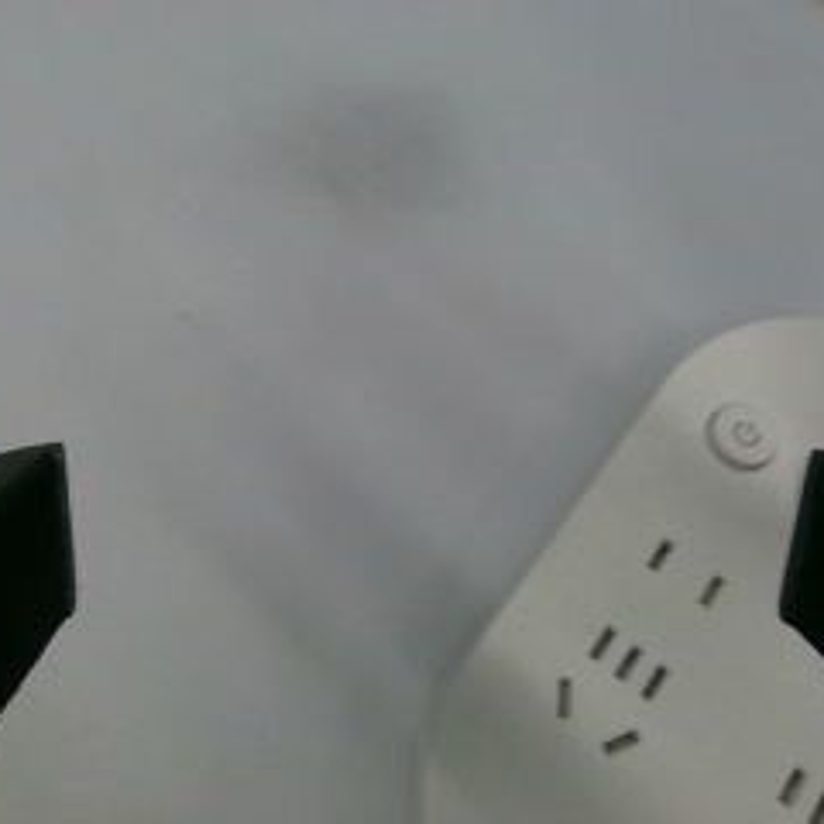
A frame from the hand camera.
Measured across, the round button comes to 16 millimeters.
